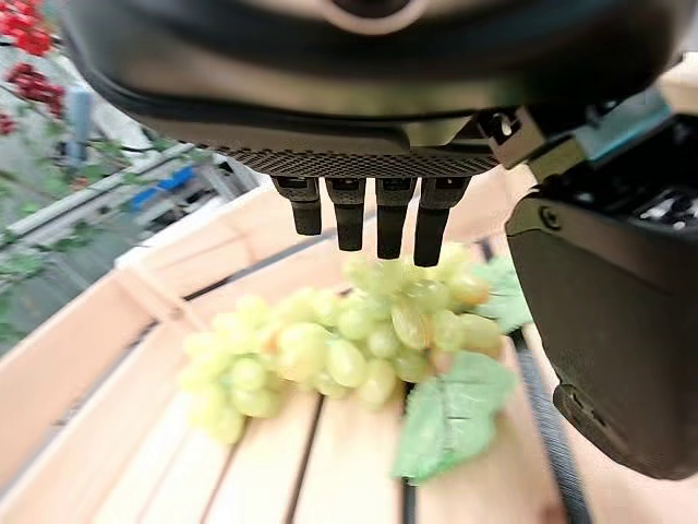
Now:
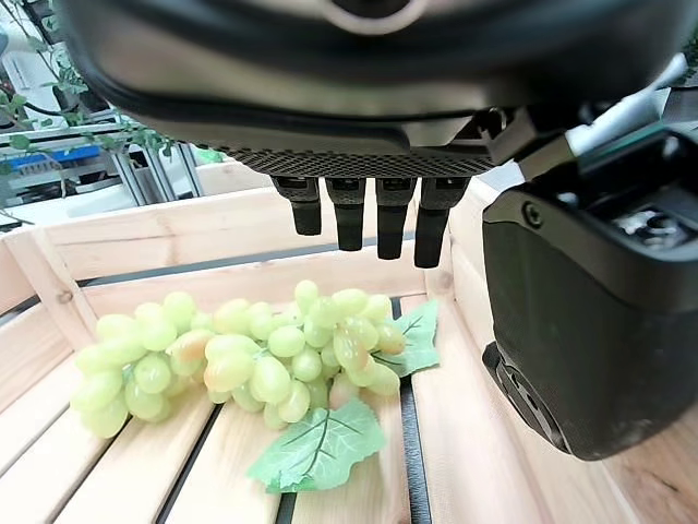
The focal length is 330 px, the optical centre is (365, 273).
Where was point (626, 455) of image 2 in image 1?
out of view
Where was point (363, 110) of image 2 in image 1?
on the gripper
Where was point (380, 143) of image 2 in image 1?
on the gripper
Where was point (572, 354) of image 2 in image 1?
on the gripper
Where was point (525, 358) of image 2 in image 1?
on the gripper
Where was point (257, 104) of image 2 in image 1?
on the gripper
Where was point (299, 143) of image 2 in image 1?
on the gripper
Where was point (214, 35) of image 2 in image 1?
on the gripper
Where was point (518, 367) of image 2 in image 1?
on the gripper
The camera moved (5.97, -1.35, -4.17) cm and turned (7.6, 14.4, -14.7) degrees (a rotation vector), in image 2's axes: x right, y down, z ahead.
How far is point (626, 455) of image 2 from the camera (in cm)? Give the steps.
Same point in image 1: out of view, so can't triangulate
Depth ≈ 10.1 cm
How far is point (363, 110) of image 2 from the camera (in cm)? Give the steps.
Same point in image 1: it moves with the camera, so can't triangulate
Depth ≈ 5.6 cm
